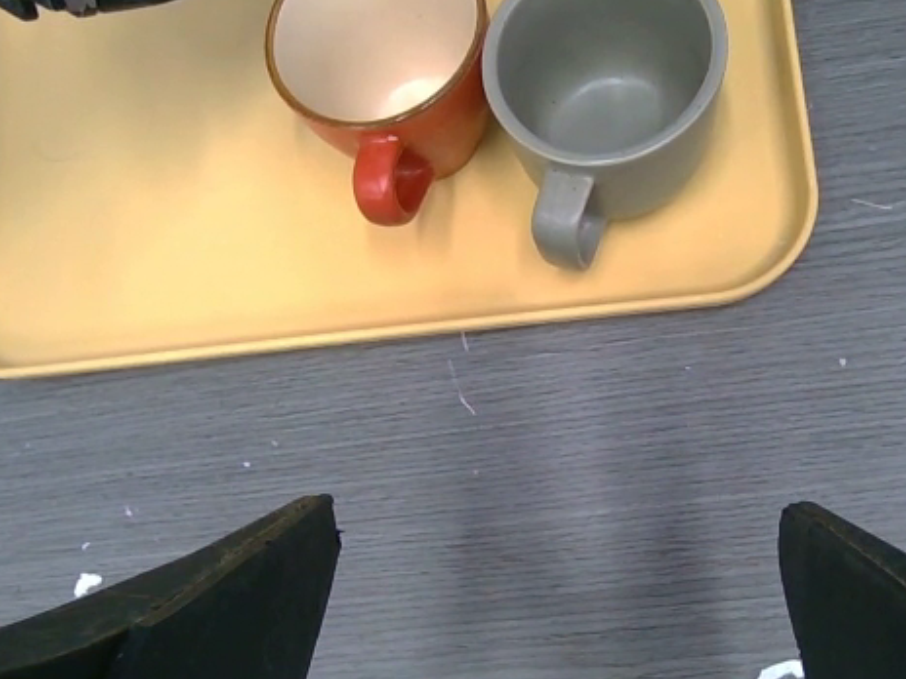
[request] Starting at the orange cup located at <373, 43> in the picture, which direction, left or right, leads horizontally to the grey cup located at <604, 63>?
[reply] Right
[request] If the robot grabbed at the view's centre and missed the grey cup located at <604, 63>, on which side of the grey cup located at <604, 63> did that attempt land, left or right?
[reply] Left
